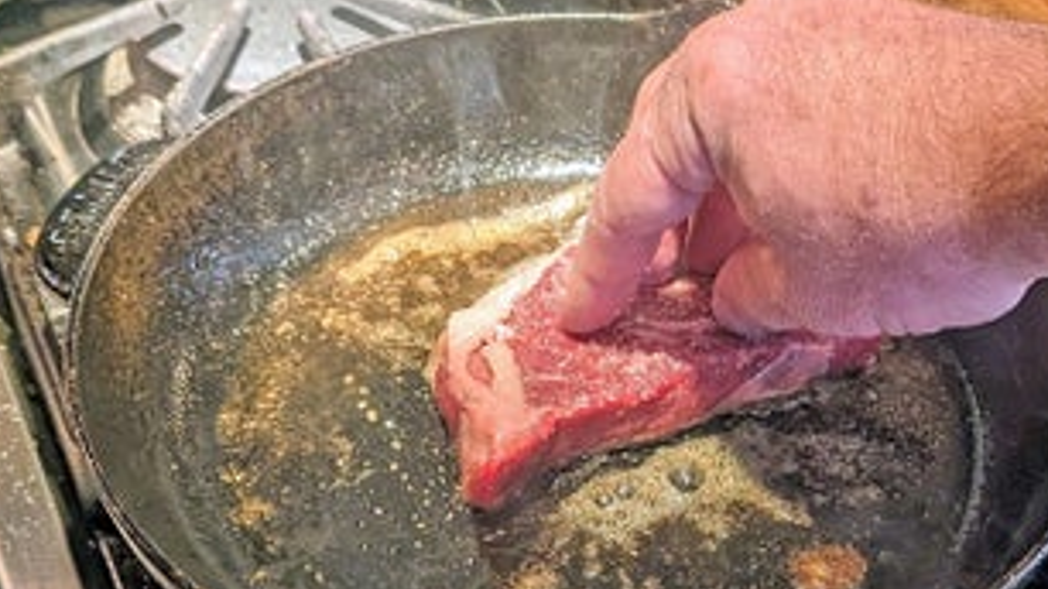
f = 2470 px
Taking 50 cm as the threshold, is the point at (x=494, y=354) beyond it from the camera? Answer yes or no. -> Yes
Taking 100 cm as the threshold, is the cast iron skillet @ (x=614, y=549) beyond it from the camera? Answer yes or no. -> No
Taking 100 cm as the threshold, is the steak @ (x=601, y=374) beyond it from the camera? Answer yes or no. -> No
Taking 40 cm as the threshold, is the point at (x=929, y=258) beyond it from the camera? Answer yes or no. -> Yes
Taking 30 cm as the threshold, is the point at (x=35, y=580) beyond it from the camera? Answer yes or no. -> Yes
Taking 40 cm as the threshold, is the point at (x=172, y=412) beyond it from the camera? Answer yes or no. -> Yes
